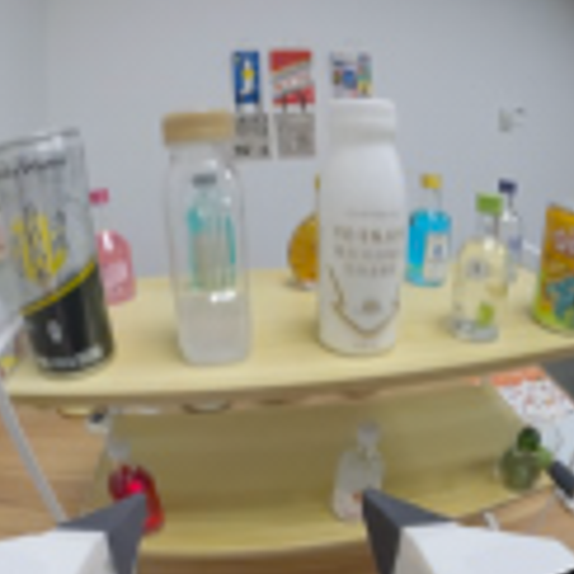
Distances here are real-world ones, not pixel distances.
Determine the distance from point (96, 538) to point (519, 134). 267.3 cm
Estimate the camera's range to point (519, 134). 207.3 cm
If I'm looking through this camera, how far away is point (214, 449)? 40.0 cm
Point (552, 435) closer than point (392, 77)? Yes
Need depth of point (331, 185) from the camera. 22.1 cm
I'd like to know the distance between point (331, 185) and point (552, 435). 32.5 cm
